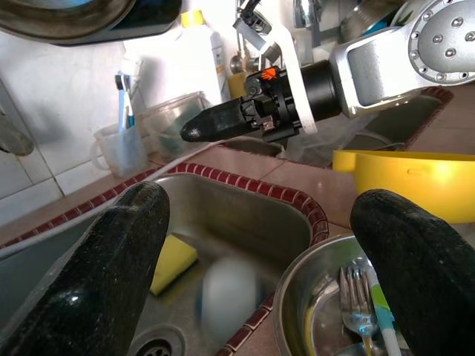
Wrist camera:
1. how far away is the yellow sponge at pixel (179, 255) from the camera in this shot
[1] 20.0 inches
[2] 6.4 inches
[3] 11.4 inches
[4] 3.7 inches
1
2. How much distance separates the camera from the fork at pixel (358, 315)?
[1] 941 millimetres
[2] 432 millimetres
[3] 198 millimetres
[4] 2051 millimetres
3
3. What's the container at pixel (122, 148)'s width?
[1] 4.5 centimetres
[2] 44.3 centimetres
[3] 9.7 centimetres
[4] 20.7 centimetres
3
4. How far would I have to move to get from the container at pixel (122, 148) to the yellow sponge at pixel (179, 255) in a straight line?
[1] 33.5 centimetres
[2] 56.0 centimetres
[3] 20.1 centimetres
3
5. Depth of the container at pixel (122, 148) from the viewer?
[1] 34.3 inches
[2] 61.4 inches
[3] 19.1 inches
3
